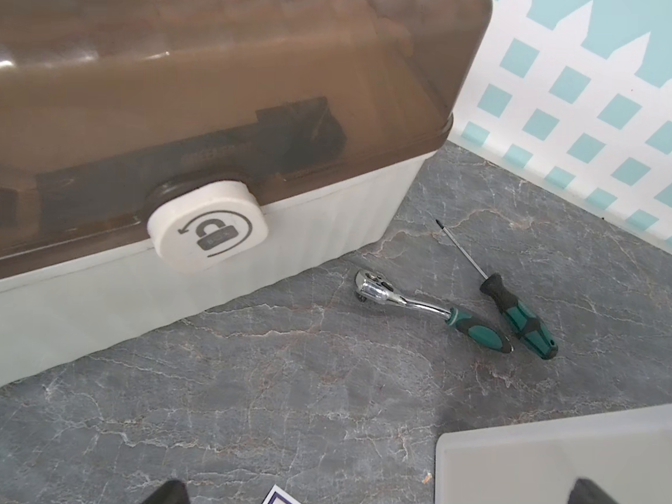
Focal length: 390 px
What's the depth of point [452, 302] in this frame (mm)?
357 millimeters

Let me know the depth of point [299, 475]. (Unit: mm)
269 millimeters

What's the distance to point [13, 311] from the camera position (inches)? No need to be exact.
8 inches

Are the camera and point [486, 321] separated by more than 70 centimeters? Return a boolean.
false

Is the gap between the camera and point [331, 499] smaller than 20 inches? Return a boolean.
true

